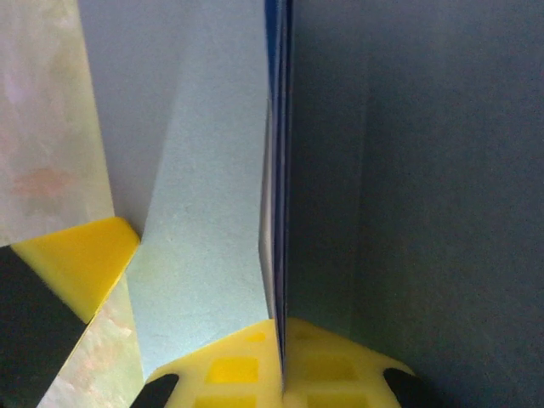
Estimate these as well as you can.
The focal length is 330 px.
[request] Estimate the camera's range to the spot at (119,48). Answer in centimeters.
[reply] ~11.4 centimeters
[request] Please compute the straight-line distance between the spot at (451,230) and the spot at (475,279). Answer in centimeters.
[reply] ~1.2 centimeters
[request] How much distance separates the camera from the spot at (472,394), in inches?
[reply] ~3.0 inches
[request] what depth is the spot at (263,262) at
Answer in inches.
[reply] ~4.1 inches
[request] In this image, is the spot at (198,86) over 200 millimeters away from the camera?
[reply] no
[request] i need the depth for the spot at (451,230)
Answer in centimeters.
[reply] ~7.2 centimeters
